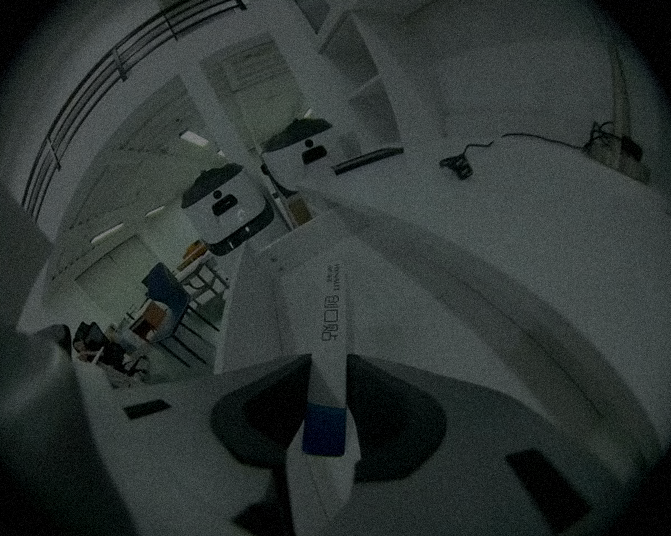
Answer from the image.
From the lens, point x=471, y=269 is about 9 cm away.
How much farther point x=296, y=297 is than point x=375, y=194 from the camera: 10 cm.
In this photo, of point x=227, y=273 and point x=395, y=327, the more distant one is point x=227, y=273.
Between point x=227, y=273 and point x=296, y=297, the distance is 106 cm.
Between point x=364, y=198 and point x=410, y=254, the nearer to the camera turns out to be point x=364, y=198.
